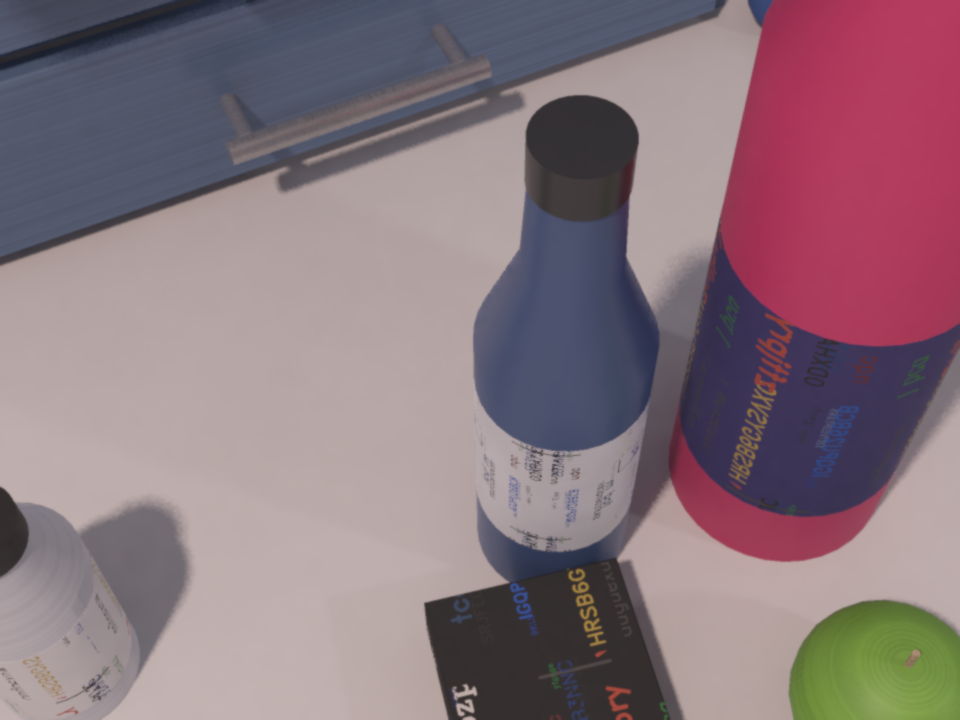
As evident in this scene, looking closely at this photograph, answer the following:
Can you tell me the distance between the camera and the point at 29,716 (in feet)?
1.607

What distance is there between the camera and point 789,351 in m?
0.424

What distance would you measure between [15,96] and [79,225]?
85 millimetres

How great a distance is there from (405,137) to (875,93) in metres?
0.356

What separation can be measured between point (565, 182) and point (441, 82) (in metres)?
0.264

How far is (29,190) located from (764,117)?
0.350 m

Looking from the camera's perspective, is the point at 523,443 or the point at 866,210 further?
the point at 523,443

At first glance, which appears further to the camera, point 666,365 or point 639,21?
point 639,21

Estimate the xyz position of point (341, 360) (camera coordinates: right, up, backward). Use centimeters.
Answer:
(-6.1, 0.0, -59.3)

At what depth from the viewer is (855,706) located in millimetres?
449

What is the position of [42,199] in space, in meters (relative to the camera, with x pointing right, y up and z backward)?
(-0.194, 0.071, -0.595)

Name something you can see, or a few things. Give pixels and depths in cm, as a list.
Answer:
- bottle [564,353]: 40.2 cm

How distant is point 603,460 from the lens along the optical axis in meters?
0.446

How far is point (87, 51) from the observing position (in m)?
0.547

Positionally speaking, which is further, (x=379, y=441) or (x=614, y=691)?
(x=379, y=441)

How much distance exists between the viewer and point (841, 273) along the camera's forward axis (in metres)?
0.385

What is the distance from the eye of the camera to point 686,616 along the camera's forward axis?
1.725 feet

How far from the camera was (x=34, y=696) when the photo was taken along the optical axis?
470mm
